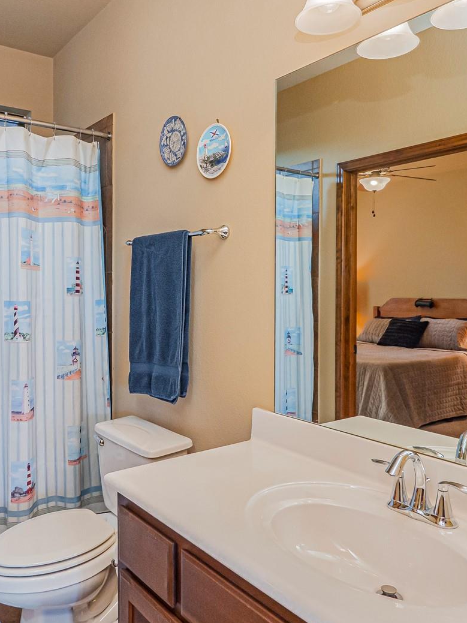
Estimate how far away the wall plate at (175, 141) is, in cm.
203.8
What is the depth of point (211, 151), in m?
1.819
